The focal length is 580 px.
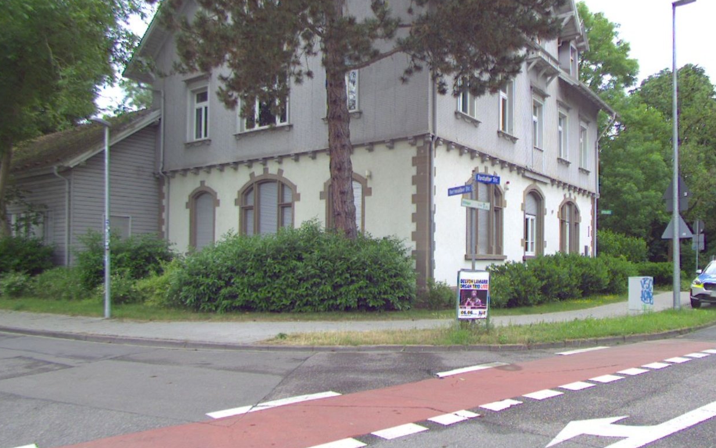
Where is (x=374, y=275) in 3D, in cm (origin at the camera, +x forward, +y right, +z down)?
(1369, 39, 119)

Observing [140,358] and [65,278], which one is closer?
[140,358]

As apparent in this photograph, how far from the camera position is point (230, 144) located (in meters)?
21.4

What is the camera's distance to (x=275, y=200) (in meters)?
20.2

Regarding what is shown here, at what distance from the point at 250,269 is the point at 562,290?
34.4 ft

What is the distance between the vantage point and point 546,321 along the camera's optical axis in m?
12.2

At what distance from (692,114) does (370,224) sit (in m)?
32.3

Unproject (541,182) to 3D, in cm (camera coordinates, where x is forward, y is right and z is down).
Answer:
(2316, 746, -160)

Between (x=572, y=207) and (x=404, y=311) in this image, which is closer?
(x=404, y=311)

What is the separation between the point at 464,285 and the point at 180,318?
6.66 metres

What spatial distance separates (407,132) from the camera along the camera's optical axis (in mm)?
16568

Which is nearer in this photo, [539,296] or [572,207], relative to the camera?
[539,296]

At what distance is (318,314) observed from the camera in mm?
13269

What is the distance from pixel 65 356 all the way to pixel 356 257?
21.1 ft

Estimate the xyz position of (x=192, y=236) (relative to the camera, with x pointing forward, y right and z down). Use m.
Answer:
(23.01, -6.48, 0.50)

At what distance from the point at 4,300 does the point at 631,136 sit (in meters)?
40.2

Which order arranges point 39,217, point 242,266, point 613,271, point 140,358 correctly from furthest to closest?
point 39,217
point 613,271
point 242,266
point 140,358

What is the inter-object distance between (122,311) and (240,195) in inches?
301

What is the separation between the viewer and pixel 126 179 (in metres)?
23.5

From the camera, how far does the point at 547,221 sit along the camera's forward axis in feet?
77.7

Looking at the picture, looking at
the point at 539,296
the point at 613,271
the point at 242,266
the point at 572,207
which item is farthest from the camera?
the point at 572,207

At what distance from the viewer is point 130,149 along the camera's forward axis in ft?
77.6

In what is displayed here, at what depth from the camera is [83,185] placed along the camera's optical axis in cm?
2215
